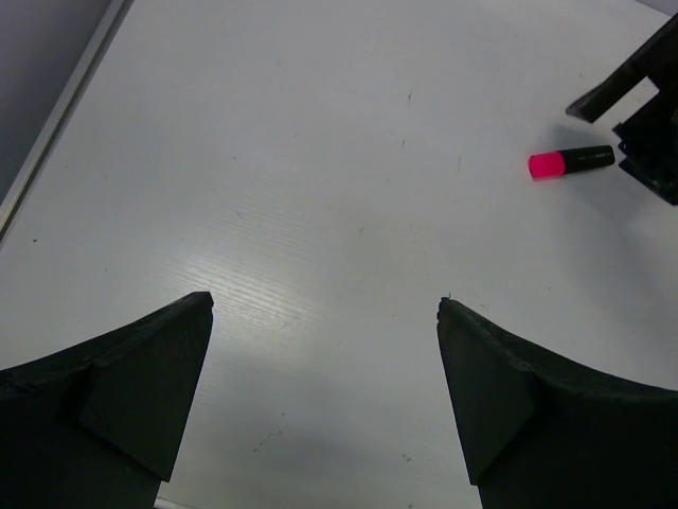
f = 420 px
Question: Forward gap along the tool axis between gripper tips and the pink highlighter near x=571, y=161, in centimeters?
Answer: 28.1 centimeters

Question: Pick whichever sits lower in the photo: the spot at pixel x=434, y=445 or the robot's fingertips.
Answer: the spot at pixel x=434, y=445

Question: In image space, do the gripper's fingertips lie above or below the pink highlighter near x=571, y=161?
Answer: below

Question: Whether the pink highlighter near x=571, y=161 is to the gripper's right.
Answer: yes

